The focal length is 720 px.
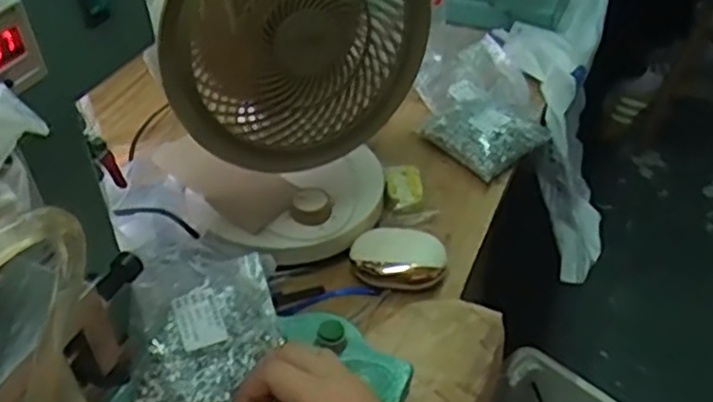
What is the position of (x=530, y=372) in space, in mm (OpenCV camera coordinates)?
(276, 272, 1140)

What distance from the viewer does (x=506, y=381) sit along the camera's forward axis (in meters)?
1.134

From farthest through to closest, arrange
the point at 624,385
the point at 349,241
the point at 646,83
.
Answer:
1. the point at 646,83
2. the point at 624,385
3. the point at 349,241

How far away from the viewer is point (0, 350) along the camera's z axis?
25.3 cm

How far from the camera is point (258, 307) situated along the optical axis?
0.543 metres

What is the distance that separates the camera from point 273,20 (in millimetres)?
543

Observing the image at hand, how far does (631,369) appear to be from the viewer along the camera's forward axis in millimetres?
1508

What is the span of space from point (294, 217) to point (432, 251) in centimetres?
13.4

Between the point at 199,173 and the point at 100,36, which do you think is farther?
the point at 199,173

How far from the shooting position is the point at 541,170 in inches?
38.84

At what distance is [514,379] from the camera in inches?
45.48

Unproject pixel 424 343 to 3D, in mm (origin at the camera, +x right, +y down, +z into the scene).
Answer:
(57, 119, 598)

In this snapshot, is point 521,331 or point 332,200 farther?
point 521,331

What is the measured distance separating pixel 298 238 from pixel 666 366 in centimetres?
117.6

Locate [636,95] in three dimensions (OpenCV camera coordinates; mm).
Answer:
(835, -315, 2140)

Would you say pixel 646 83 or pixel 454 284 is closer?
pixel 454 284

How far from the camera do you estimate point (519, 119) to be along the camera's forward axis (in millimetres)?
811

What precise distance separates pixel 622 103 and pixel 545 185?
1280 millimetres

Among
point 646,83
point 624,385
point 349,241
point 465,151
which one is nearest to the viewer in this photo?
point 349,241

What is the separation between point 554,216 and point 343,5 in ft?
1.759

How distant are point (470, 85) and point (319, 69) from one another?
0.342 m

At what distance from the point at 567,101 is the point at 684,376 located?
881 mm

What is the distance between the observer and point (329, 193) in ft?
2.287
